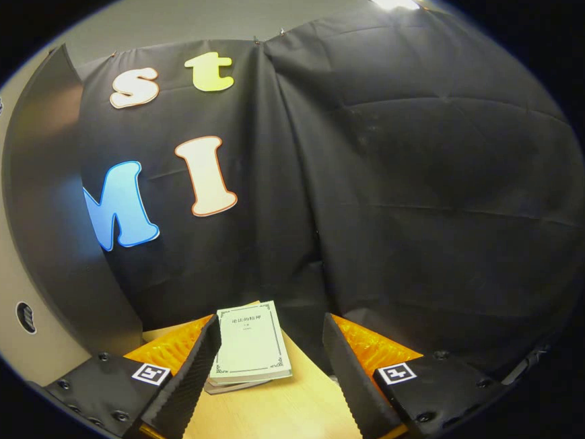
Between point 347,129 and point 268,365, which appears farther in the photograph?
point 347,129

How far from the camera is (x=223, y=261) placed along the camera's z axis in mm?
698

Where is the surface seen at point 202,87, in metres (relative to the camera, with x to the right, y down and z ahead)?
(-0.320, -0.571, 0.613)

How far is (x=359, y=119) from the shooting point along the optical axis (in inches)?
22.75

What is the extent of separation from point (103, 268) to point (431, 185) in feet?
2.79

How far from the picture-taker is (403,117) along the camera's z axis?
47.7cm

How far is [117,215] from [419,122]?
907mm

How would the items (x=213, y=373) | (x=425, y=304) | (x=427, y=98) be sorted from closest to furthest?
(x=213, y=373) → (x=427, y=98) → (x=425, y=304)

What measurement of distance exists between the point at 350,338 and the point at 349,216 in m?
0.62

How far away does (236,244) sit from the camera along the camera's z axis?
723 millimetres

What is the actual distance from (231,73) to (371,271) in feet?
3.33

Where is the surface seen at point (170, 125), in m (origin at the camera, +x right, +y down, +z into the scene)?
(-0.393, -0.364, 0.568)

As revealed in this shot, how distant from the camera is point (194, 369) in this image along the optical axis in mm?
73

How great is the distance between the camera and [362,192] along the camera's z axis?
64.5 centimetres

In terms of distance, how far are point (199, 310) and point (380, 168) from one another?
0.80m

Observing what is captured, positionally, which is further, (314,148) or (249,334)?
(314,148)

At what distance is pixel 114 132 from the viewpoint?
446 mm

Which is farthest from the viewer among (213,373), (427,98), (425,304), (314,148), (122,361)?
(314,148)

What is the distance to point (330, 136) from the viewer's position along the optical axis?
672 millimetres

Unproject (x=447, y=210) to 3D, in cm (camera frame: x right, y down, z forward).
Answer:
(41.5, -3.3, 46.5)

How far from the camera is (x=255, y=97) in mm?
699

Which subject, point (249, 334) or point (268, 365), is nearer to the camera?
point (268, 365)

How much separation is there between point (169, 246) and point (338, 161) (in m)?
0.63
